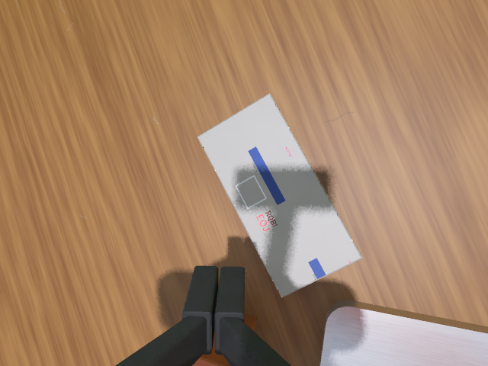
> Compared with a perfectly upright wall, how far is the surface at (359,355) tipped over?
90°
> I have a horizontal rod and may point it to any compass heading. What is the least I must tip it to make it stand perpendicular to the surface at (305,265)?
90°
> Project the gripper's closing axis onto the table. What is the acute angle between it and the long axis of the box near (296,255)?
60°
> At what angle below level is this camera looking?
77°
